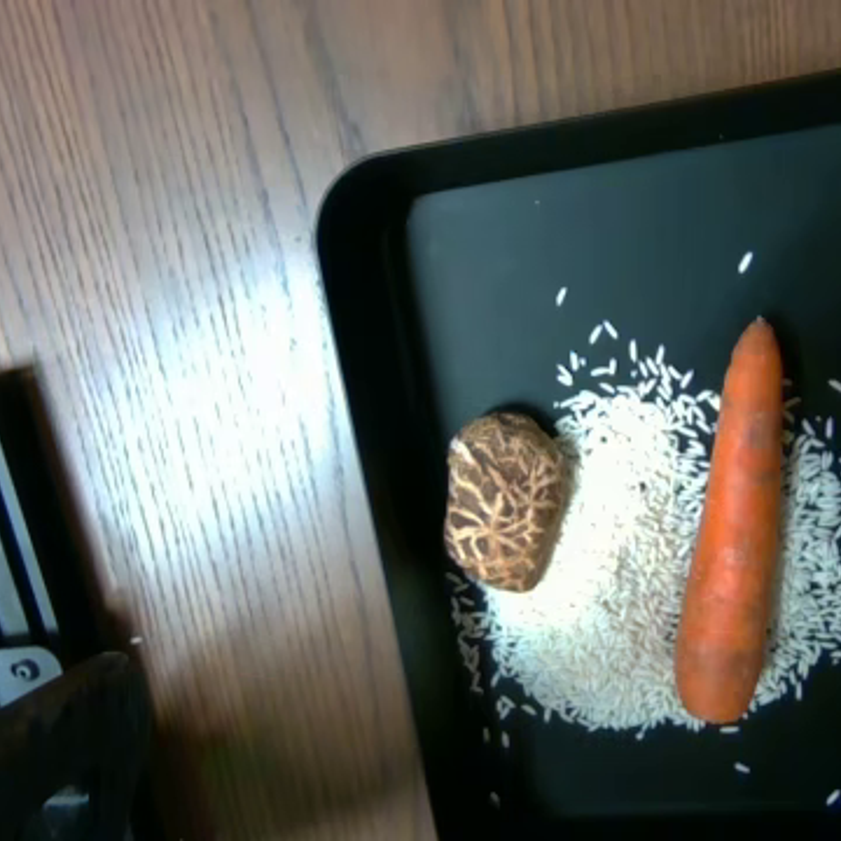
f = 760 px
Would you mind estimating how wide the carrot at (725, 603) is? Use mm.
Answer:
Around 25 millimeters across.
